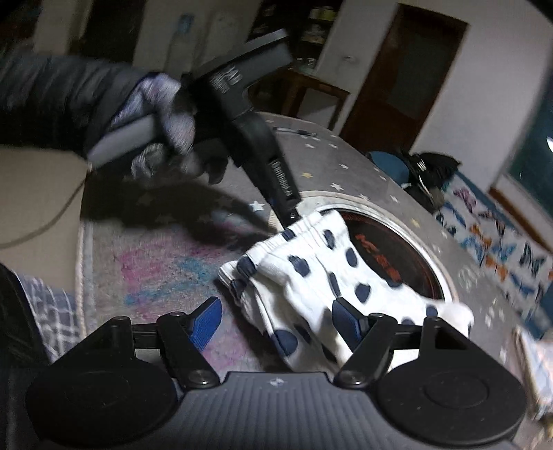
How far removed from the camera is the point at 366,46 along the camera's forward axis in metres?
2.226

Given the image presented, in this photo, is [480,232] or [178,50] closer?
[480,232]

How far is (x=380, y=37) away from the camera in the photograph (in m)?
2.044

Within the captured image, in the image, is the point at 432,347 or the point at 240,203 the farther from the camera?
the point at 240,203

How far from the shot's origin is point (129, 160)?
175 millimetres

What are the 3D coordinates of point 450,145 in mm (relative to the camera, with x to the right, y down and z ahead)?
(1514, -826, 1756)

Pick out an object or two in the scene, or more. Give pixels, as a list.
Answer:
- garment (311, 270)
- checked cloth (52, 318)

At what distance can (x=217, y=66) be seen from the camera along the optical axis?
0.147 m

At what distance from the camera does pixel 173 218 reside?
0.261 m

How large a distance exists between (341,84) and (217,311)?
3.265 metres

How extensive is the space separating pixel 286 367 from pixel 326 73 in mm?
3491

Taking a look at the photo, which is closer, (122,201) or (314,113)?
(122,201)

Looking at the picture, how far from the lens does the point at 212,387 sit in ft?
0.176

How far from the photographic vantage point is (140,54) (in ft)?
10.528

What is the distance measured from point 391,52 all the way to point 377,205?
2.761 m

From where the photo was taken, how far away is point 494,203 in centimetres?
144.5

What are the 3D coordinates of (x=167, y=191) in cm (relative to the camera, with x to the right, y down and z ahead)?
(-13.3, -6.0, 29.2)

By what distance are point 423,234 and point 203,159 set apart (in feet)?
1.492
